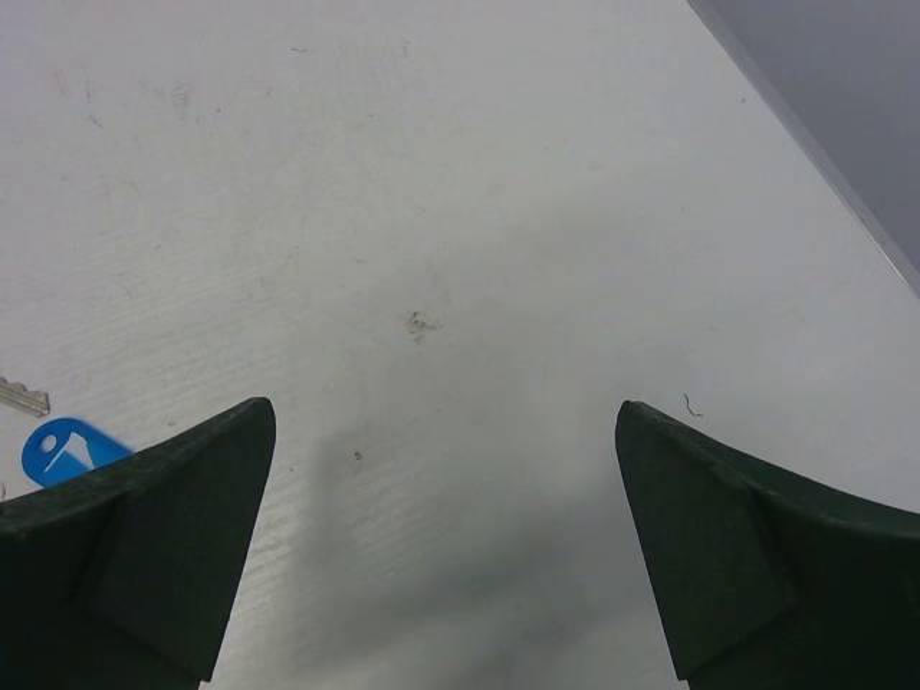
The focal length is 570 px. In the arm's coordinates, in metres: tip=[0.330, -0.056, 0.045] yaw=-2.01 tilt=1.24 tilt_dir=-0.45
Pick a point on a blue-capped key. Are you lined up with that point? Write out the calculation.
Blue-capped key: at (65, 446)
Going straight down, the gripper lands at: (443, 448)
Error right in the image ≈ -0.125 m
Error up in the image ≈ -0.001 m
Image right, in the arm's axes = (cos(yaw), sin(yaw)) = (cos(-2.01), sin(-2.01)) = (-0.425, -0.905)
Image up, in the arm's axes = (-sin(yaw), cos(yaw)) = (0.905, -0.425)
Move = error right × image right + error up × image up = -0.125 × (-0.425, -0.905) + (-0.001) × (0.905, -0.425) = (0.052, 0.114) m
New position = tip + move = (0.330, -0.056) + (0.052, 0.114) = (0.382, 0.058) m
Length of the move = √(0.052² + 0.114²) = 0.125 m
Lined up (within 0.02 m)? 0.125 ≥ 0.02, so no
